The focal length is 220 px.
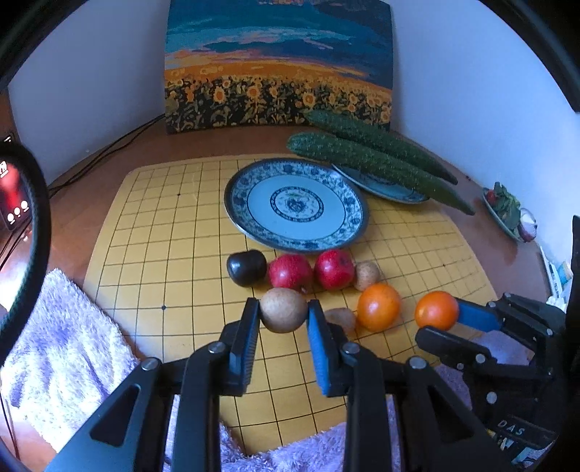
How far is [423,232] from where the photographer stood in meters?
0.233

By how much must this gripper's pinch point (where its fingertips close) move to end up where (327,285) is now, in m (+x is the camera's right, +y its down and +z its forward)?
(0.034, -0.007, 0.029)

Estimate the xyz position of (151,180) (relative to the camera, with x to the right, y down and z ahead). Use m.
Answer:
(-0.164, -0.085, 0.239)

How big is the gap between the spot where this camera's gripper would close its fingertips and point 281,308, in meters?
0.024

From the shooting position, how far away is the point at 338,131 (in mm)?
299

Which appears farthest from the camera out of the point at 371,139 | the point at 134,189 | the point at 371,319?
the point at 371,139

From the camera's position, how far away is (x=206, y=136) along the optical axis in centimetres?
33.2

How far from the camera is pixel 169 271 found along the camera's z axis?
16.7cm

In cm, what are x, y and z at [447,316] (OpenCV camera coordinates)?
(10.5, 4.3, 10.7)

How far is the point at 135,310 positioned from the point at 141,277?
1.20 inches

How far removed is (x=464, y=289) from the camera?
0.185 m

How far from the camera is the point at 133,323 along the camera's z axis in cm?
13.5

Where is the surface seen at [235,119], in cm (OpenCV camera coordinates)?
(-8.3, -23.6, 35.3)

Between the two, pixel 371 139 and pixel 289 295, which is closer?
pixel 289 295

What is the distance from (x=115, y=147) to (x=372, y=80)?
1.812ft

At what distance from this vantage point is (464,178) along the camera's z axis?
395mm

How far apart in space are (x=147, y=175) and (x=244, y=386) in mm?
282

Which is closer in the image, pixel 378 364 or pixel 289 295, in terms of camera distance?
pixel 378 364

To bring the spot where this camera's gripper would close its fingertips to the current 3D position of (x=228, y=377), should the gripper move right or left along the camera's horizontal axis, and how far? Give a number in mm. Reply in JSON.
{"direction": "left", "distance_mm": 18}

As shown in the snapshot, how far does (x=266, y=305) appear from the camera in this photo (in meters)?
0.109

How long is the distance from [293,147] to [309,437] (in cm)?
28.1

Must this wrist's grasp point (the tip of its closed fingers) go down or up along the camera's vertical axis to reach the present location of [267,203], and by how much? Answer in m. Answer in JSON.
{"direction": "up", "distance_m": 0.079}

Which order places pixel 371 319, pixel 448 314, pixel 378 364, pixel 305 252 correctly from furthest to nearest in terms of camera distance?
pixel 305 252 → pixel 371 319 → pixel 448 314 → pixel 378 364

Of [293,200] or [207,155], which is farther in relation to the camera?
[207,155]

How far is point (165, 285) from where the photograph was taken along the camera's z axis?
0.158 metres

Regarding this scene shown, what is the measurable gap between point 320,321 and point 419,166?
0.314 metres

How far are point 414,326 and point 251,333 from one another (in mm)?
146
